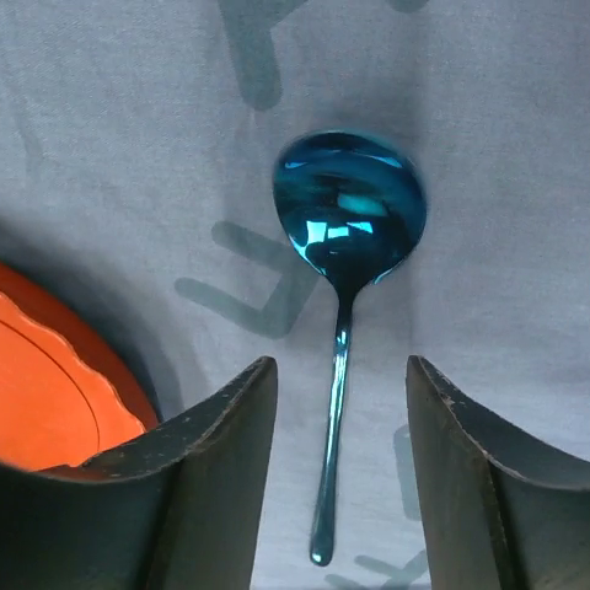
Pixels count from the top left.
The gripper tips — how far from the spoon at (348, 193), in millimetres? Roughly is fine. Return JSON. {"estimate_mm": 54}
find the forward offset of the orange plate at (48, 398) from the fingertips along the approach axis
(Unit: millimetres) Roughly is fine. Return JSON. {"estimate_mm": 6}
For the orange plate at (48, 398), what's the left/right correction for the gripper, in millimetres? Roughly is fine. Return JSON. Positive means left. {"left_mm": 111}
